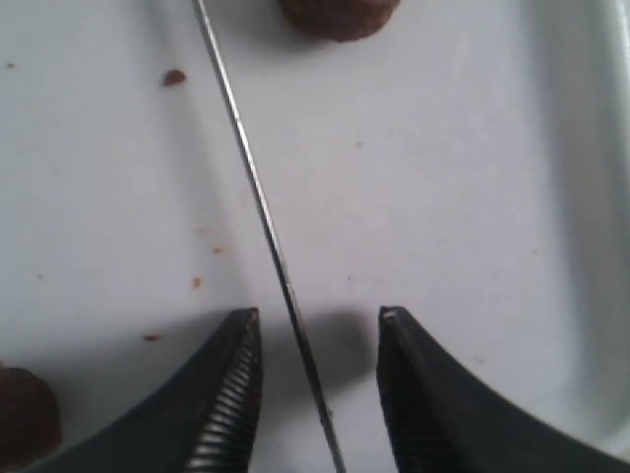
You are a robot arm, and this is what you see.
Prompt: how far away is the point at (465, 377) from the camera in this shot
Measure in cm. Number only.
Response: 8.4

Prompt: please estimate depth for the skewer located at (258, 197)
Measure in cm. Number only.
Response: 11.6

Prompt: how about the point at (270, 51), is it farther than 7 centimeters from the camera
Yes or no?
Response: Yes.

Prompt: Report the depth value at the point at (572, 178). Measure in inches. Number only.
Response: 4.8

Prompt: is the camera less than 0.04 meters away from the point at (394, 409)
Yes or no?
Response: No.

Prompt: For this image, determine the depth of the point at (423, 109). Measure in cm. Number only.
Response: 11.6

